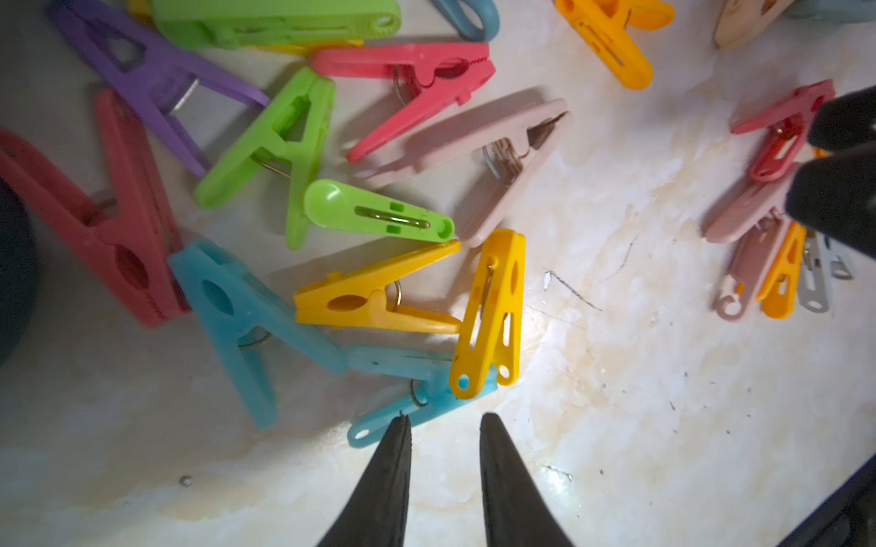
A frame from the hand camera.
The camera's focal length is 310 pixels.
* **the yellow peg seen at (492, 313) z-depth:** 103 mm
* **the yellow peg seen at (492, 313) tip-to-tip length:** 49 mm
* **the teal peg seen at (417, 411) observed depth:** 113 mm
